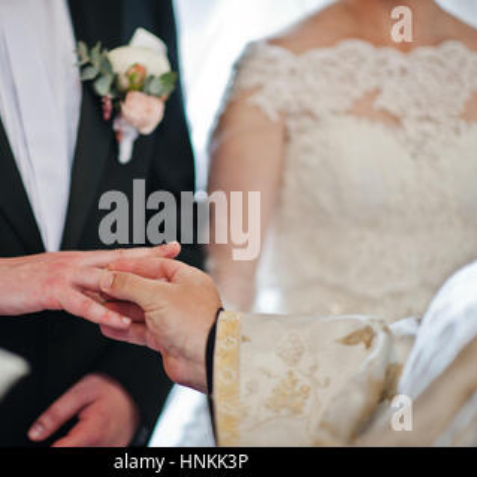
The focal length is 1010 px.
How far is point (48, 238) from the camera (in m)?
0.903
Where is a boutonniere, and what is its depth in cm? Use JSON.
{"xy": [130, 85], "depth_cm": 91.4}
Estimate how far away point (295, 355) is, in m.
0.788
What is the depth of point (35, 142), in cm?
89.4
